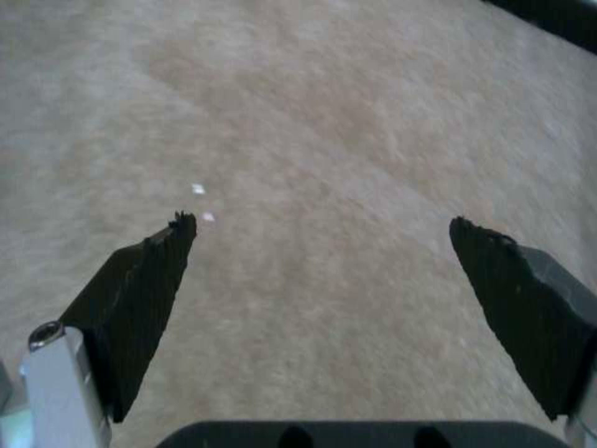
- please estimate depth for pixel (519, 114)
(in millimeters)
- It's roughly 434 millimeters from the lens.
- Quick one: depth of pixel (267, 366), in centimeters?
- Looks like 27.4 centimeters.
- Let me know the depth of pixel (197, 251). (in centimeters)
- Roughly 30.5 centimeters from the viewpoint.
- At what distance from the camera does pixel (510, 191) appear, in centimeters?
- 37.9 centimeters or so.
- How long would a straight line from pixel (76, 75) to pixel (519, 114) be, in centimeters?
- I get 59.1 centimeters.
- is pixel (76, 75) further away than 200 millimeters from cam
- yes
